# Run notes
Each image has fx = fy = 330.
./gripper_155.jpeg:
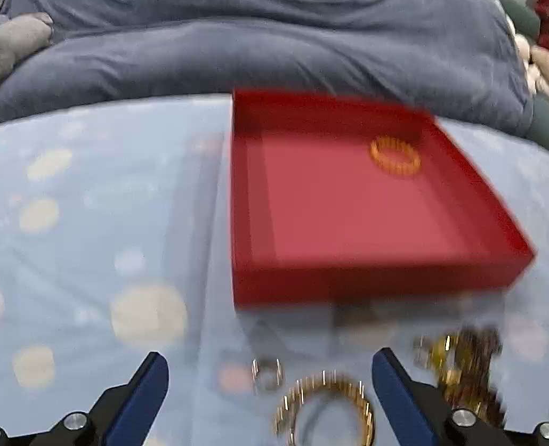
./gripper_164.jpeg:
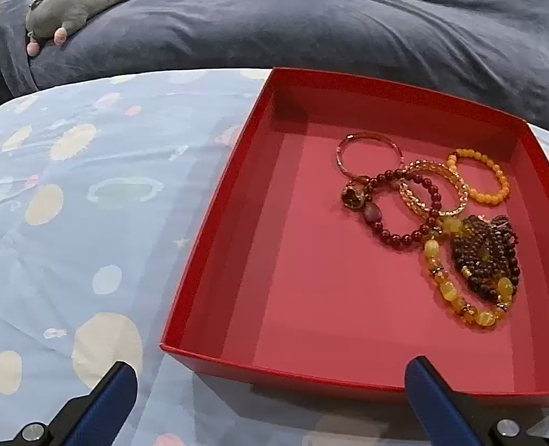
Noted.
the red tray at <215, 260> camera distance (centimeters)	17.6
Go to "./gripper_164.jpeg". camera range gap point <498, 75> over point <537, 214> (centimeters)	39.9
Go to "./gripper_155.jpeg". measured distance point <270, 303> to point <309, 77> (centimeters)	75.8
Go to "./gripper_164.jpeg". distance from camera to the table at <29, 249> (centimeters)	21.8
